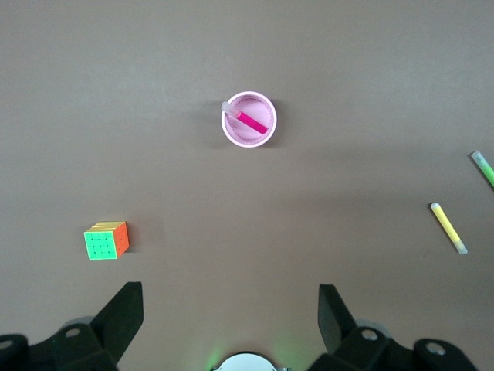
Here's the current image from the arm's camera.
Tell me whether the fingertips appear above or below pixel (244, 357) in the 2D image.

above

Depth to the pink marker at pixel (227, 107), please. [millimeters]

472

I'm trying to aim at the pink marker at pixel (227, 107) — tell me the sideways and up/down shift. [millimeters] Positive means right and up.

-25, 162

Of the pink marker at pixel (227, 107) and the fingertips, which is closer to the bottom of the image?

the fingertips

